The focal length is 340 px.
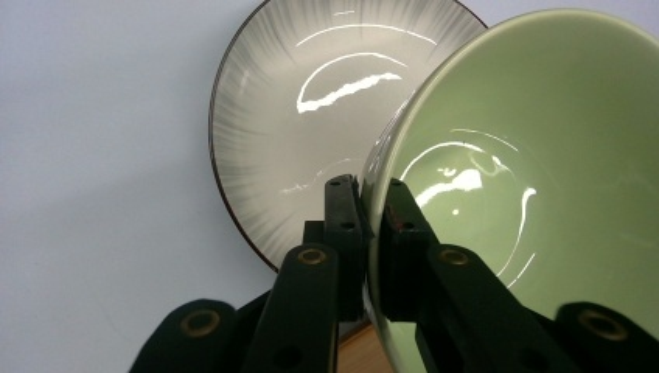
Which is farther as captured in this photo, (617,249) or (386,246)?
(617,249)

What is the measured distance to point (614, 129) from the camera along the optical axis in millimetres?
142

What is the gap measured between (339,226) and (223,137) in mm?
100

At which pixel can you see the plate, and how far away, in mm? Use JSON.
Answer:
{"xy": [311, 101], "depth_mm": 190}

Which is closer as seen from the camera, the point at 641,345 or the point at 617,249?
the point at 641,345

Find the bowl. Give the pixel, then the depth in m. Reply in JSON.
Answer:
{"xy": [505, 156], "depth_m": 0.170}

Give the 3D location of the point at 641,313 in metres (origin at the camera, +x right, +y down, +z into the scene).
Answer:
(0.129, 0.052, 0.139)

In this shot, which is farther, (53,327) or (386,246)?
(53,327)

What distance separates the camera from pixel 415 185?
0.166 m

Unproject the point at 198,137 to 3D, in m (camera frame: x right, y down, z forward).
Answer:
(-0.070, -0.026, 0.180)

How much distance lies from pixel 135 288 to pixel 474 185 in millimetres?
176

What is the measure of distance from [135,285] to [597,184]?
22.9 centimetres

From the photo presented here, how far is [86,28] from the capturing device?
172 mm

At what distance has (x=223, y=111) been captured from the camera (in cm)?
15.8

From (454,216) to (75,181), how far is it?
18.8 centimetres

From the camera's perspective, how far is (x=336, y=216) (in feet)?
0.273

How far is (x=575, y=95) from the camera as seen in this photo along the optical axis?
5.47 inches

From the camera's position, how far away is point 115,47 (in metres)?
0.175

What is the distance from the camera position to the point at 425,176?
0.547 feet
